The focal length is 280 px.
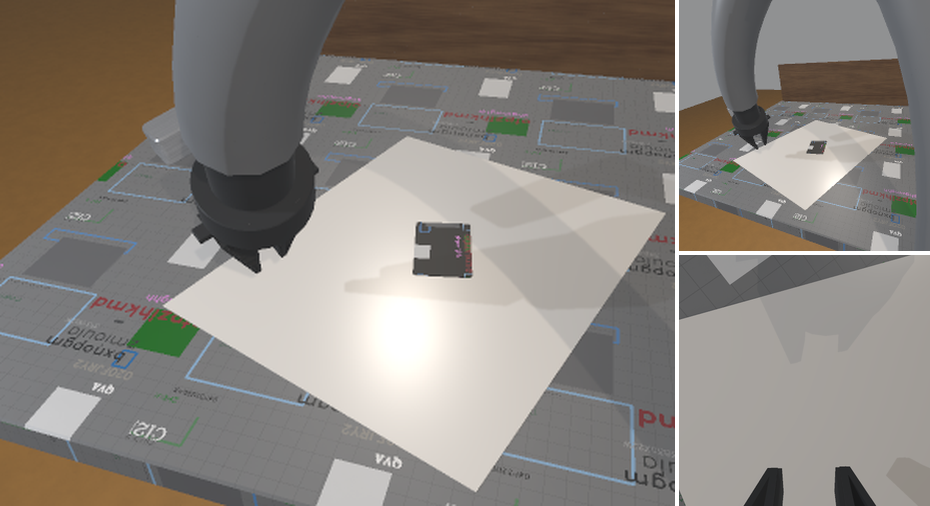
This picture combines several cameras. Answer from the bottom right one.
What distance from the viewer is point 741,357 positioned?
147 mm

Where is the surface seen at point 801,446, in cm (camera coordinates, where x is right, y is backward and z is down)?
(-0.2, -15.6, 3.7)

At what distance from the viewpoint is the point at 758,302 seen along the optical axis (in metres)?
0.148

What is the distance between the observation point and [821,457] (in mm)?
158

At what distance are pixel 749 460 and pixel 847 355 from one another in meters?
0.079

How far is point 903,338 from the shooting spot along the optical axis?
0.167 meters

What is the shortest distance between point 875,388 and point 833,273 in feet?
0.230

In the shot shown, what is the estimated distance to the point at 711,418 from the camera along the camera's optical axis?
145mm

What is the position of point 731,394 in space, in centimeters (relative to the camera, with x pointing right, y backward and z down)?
(-3.8, -14.7, 0.7)

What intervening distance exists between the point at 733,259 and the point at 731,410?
78 millimetres

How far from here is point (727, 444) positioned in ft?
0.483

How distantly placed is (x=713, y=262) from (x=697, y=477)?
110 millimetres

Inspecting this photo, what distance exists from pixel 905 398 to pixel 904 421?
14 millimetres

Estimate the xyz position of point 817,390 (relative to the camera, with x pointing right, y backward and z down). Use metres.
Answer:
(0.007, -0.156, 0.006)

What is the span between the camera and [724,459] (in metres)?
0.147

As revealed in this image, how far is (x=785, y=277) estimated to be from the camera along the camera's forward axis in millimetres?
151

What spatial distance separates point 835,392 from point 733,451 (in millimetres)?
64

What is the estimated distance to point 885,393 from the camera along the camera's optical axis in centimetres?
16.5
